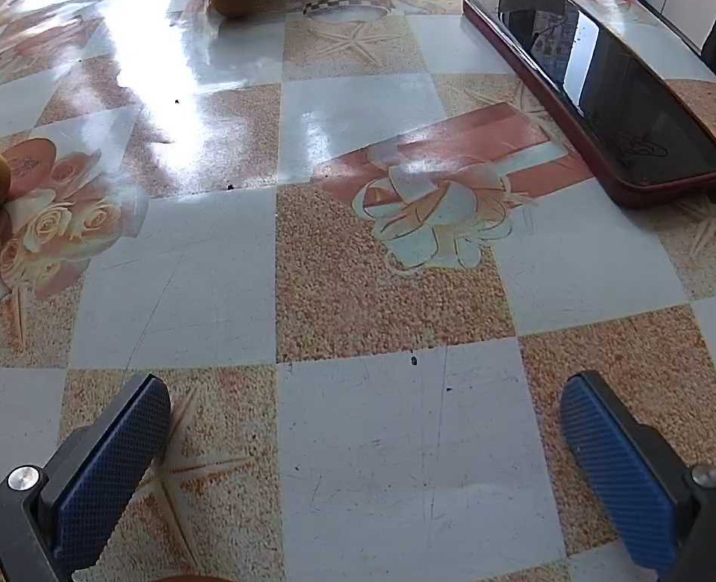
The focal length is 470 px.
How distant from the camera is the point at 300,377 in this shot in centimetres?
12.0

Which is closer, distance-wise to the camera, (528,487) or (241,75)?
(528,487)

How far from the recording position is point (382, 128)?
0.170m

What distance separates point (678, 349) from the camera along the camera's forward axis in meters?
0.118

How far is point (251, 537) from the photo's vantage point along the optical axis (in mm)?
98

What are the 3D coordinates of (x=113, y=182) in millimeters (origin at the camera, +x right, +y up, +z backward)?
(-95, 40, -159)

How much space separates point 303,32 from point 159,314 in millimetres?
166

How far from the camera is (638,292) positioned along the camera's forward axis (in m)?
0.130

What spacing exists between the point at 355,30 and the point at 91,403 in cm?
20.7

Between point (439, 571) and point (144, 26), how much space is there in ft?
1.002

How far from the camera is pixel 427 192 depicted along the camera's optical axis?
152mm

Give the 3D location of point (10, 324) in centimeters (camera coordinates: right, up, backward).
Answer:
(-12.0, -1.5, -12.7)

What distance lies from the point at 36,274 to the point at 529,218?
17.3 centimetres

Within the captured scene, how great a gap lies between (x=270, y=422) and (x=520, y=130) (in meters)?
0.142

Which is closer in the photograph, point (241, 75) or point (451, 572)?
point (451, 572)

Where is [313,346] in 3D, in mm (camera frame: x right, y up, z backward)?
(-12, -15, -125)

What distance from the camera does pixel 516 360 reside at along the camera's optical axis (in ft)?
0.397

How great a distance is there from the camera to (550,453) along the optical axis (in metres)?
0.107

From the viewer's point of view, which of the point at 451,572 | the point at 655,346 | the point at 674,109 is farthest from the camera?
the point at 674,109

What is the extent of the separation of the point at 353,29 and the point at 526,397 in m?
0.196

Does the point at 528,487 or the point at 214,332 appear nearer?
the point at 528,487

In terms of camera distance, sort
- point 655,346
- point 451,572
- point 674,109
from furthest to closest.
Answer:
point 674,109
point 655,346
point 451,572

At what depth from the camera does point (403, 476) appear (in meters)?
0.106
